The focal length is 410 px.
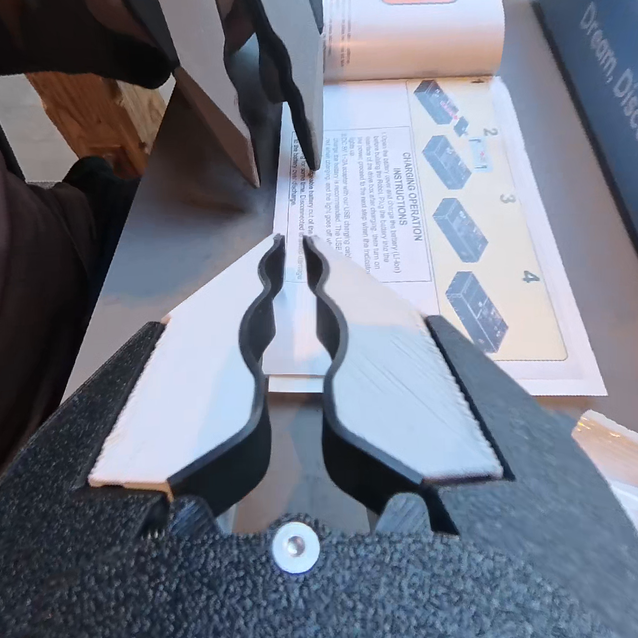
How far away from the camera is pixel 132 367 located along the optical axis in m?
0.082

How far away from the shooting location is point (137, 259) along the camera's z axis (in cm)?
20.4

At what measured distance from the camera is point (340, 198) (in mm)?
211

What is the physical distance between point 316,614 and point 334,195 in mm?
190

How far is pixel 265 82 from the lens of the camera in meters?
0.230

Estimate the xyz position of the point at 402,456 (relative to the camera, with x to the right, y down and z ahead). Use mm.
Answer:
(13, 21, 70)

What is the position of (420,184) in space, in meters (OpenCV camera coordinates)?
(0.052, -0.072, 0.213)

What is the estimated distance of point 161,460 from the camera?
0.067 metres

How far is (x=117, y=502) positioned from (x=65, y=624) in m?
0.016

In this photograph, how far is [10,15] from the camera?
257 millimetres

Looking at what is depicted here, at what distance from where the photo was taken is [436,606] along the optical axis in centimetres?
5.1

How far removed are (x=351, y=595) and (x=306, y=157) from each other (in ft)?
0.652

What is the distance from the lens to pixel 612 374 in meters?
0.172

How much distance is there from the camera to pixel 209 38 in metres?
0.175

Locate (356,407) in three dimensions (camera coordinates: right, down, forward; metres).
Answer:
(0.007, 0.015, 0.077)
